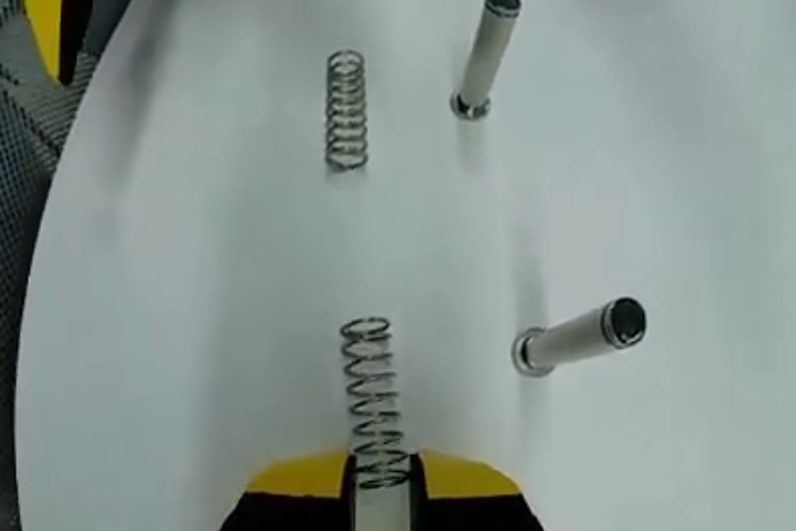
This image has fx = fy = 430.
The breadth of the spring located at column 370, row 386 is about 1.5 cm.
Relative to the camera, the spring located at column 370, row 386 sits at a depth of 13.3 cm.
